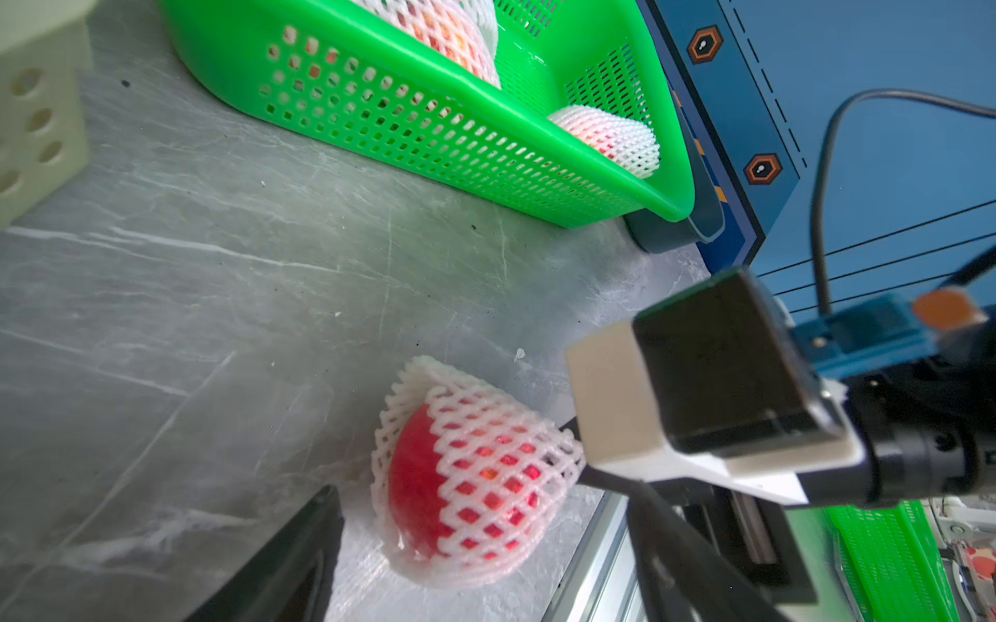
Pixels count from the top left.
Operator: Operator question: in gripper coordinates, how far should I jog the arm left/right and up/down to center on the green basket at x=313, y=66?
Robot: Go 7.1 cm left and 10.6 cm up.
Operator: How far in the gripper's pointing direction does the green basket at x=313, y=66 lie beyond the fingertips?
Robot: Estimated 10.6 cm.
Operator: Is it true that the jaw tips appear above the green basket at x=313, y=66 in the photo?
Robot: No.
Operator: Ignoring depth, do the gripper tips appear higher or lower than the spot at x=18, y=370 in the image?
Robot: In the image, the gripper tips appear lower than the spot at x=18, y=370.
